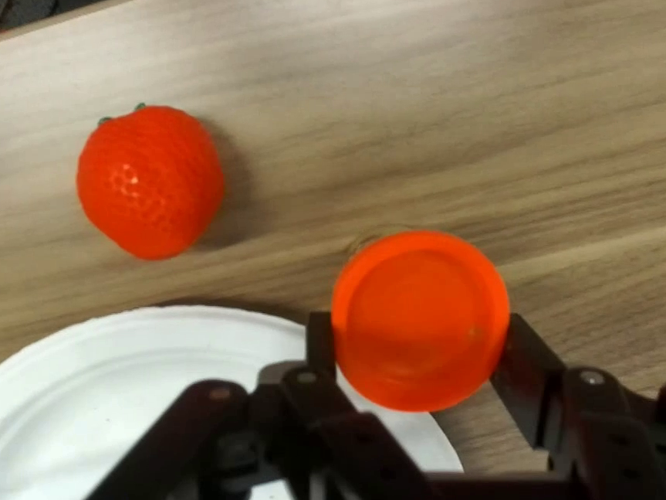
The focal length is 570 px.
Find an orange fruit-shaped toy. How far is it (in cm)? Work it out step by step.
Pixel: (150, 182)
Opposite edges: (93, 131), (209, 223)
Size in the image = √((209 - 93)² + (223 - 131)²) = 148 px
True size ≈ 4.3 cm
Depth = focal length × true size / size in the image = 570 × 4.3 / 148 = 16.6 cm
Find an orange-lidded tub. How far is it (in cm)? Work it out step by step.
Pixel: (421, 318)
Opposite edges: (420, 231), (420, 411)
Size in the image = 411 - 231 = 180 px
True size ≈ 5.1 cm
Depth = focal length × true size / size in the image = 570 × 5.1 / 180 = 16.1 cm
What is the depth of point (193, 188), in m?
0.163
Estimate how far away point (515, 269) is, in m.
0.210
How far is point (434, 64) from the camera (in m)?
0.192
